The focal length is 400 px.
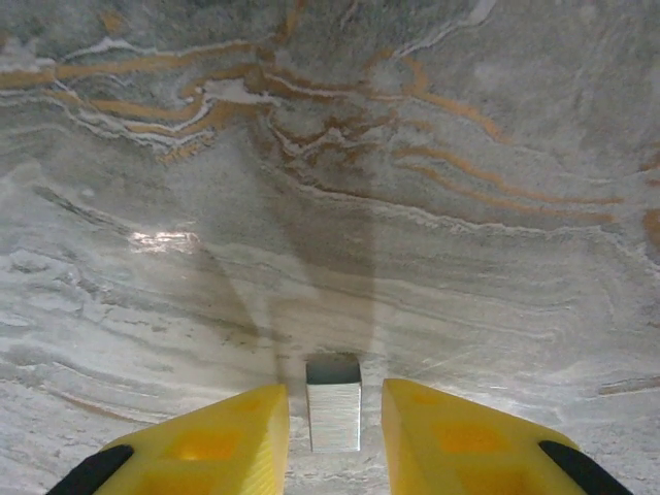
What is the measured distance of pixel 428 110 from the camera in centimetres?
6.4

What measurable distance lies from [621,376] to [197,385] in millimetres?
103

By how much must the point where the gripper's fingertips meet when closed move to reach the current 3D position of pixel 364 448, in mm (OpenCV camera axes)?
(8, 20, 17)

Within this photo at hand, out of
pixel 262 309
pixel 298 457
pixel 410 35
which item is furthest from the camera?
pixel 298 457

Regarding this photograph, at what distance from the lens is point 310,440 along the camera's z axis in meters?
0.10

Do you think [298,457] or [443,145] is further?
[298,457]

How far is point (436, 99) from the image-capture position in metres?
0.06

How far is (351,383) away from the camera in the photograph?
9.1 centimetres

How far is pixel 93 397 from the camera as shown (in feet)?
0.32

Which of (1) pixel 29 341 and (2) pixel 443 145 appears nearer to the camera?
(2) pixel 443 145

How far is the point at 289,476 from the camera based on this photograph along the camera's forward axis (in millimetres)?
117

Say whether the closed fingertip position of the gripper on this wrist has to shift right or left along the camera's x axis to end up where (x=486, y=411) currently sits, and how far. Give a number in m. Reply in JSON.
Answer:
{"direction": "right", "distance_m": 0.027}

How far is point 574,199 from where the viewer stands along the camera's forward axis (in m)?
0.07

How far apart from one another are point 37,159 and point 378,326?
0.232ft

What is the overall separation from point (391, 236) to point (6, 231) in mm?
72

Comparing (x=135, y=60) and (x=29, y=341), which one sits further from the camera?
(x=29, y=341)

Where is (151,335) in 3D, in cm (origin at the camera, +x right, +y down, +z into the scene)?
(-4.0, 1.9, 8.8)

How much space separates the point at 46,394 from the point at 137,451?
0.05 metres

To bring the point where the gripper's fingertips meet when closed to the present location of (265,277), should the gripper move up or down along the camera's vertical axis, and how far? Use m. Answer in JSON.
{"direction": "up", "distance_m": 0.029}

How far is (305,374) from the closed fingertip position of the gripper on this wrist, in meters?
0.009

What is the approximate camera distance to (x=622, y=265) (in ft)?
0.26

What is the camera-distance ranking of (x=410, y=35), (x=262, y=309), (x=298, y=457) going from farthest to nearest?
1. (x=298, y=457)
2. (x=262, y=309)
3. (x=410, y=35)

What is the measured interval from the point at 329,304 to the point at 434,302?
0.87 inches

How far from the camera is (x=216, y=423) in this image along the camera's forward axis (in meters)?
0.07

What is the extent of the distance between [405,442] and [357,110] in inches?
2.18

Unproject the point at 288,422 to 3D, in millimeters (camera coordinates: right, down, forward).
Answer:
(-10, 40, 92)

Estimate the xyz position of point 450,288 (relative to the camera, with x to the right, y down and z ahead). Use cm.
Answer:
(2.4, 0.8, 8.2)
